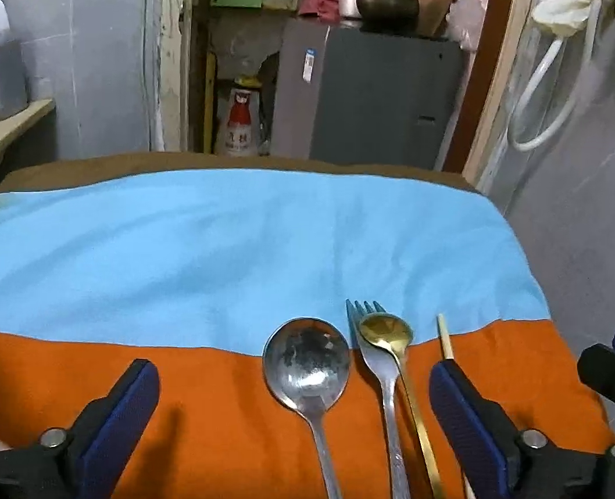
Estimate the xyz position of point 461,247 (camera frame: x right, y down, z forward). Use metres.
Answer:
(0.121, -0.002, 0.262)

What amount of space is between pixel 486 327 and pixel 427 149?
109.1 cm

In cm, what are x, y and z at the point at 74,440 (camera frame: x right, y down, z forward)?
(-5.4, 4.4, 6.1)

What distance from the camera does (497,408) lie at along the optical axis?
77 mm

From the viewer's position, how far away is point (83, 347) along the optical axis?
0.488ft

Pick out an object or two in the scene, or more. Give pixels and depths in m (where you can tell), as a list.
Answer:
- steel fork [391,431]: 0.145 m
- gold spoon [406,373]
- single wooden chopstick [446,339]: 0.199 m
- cloth [202,455]: 0.128 m
- grey cabinet [365,94]: 0.992 m
- steel spoon [318,414]: 0.153 m

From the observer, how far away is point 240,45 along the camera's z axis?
1.572 metres

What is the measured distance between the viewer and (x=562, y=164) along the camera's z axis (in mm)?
657

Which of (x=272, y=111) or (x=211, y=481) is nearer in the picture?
(x=211, y=481)

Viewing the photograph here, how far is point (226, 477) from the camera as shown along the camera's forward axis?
122 mm

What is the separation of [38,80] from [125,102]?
0.188 metres

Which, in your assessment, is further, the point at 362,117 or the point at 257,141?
the point at 257,141

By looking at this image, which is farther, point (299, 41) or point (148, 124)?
point (299, 41)

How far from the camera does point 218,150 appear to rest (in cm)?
162.6

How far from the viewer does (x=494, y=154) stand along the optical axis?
2.512 feet

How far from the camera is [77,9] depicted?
0.409m

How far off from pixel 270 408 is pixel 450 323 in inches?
5.01
